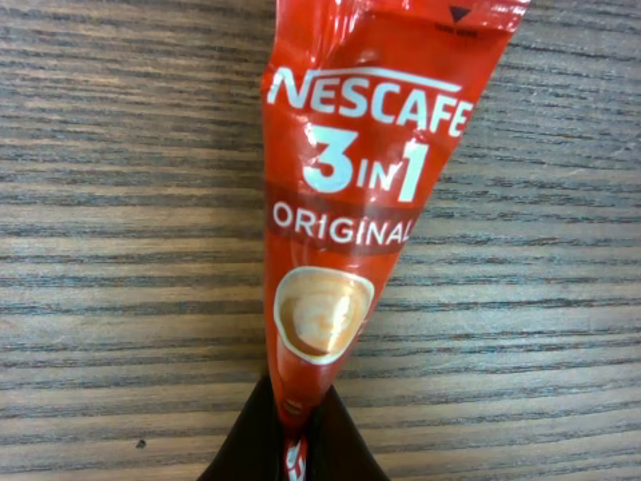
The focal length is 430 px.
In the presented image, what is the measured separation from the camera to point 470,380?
10.3cm

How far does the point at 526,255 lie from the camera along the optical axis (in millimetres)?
90

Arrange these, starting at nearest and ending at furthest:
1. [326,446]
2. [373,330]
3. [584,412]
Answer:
[326,446] → [373,330] → [584,412]

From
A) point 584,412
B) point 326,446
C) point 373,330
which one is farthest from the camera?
point 584,412

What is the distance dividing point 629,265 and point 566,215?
22 mm

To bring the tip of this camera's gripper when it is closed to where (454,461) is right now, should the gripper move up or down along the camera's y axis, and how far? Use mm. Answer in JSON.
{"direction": "down", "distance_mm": 24}

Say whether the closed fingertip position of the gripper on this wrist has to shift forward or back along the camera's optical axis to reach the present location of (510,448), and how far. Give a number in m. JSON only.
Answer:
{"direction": "forward", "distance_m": 0.023}

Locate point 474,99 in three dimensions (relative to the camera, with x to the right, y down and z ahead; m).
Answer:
(0.024, -0.022, 0.068)

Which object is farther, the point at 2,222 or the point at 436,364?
the point at 436,364

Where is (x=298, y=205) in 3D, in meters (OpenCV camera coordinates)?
(-0.003, -0.005, 0.067)

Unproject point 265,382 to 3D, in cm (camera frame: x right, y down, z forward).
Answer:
(-1.1, 2.9, 8.7)

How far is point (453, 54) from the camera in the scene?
0.063m

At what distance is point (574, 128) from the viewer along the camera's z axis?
0.080 metres

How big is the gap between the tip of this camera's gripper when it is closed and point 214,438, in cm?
2.1

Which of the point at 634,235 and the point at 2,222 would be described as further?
the point at 634,235

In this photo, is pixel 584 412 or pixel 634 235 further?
pixel 584 412

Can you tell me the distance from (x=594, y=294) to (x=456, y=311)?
1.27 inches

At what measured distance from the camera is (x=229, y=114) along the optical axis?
2.63 inches

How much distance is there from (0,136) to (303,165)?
0.151ft

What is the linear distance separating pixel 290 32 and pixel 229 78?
0.037 ft

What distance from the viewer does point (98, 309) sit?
0.077 m

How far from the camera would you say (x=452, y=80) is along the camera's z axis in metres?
0.064

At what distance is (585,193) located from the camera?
0.283 feet

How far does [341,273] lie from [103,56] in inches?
1.88

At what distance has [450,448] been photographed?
0.113m

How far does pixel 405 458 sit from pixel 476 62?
3.71 inches

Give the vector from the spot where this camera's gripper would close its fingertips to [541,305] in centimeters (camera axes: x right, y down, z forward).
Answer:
(5.4, -2.0, 0.2)
